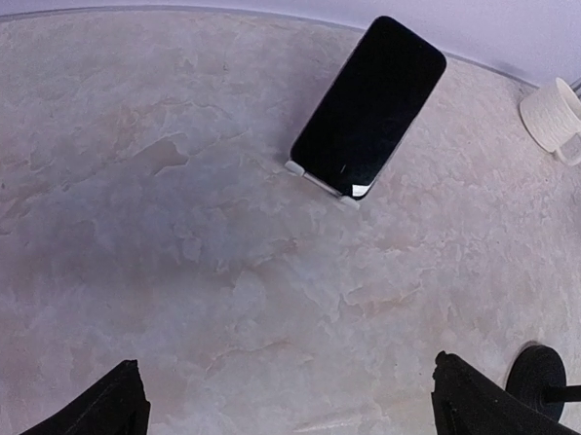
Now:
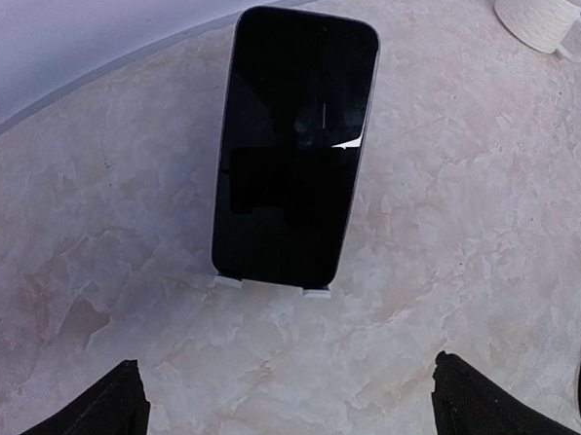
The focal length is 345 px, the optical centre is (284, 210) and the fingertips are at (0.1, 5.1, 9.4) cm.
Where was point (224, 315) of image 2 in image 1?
[277, 194]
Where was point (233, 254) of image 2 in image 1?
[308, 150]
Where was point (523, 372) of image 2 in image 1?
[468, 344]
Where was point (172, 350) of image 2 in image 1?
[227, 202]
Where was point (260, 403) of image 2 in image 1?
[279, 267]
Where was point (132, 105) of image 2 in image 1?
[255, 42]
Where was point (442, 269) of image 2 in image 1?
[429, 237]
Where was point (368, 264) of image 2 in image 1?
[383, 209]
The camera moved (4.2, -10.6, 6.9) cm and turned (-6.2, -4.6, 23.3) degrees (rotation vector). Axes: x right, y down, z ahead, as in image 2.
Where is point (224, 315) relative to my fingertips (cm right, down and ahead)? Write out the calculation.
Same point in image 1: (277, 194)
Lens distortion: small
Without the rotation = (277, 194) rotated by (6.2, 4.6, -23.3) degrees = (291, 156)
Shift in y = 156 − 315 = -159 px
Pixels from centre = 156 − 210 = -54 px
Depth = (focal length × move down − pixels from centre × move ahead) ÷ shift = (345 × (-10.6) − (-54) × 6.9) ÷ (-159) = (-3657 − (-372.6)) ÷ (-159) = -3284.4 ÷ (-159) = 20.7 cm
Right of the camera ≈ -3.8 cm
Down from the camera ≈ 6.5 cm
From the fingertips = (right, down, depth) − fingertips = (-3.8, 6.5, 20.7) − (0.1, 5.1, 9.4) = (-3.9, 1.4, 11.3) cm
Would the fingertips close on that exact spot? no
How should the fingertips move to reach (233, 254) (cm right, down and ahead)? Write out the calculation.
Same point in image 1: (308, 150)
Lens distortion: small
Without the rotation = (308, 150) rotated by (6.2, 4.6, -23.3) degrees = (302, 101)
Shift in y = 101 − 254 = -153 px
Pixels from centre = 101 − 210 = -109 px
Depth = (focal length × move down − pixels from centre × move ahead) ÷ shift = (345 × (-10.6) − (-109) × 6.9) ÷ (-153) = (-3657 − (-752.1)) ÷ (-153) = -2904.9 ÷ (-153) = 19.0 cm
Right of the camera = (x − centre x) × depth ÷ focal length = (233 − 284) × 19.0 ÷ 345 = -2.8 cm
Down from the camera = (y − centre y) × depth ÷ focal length = (254 − 210) × 19.0 ÷ 345 = 2.4 cm
From the fingertips = (right, down, depth) − fingertips = (-2.8, 2.4, 19.0) − (0.1, 5.1, 9.4) = (-2.9, -2.7, 9.6) cm
Would the fingertips close on that exact spot? no
